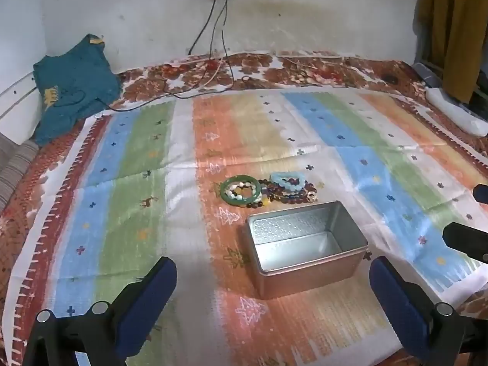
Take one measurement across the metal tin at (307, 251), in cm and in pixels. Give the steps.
Real size ≈ 11.1 cm
Edges: (300, 206), (314, 287)
Size in the image = √((314 − 300)² + (287 − 206)²) = 82 px
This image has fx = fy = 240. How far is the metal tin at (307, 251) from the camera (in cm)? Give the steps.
Distance = focal length × real size / size in the image = 240 × 11.1 / 82 = 32.5 cm
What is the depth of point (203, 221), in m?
0.36
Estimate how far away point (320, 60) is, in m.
1.02
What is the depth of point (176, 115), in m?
0.63
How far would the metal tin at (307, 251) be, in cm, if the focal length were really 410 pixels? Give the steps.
Distance = focal length × real size / size in the image = 410 × 11.1 / 82 = 55.5 cm
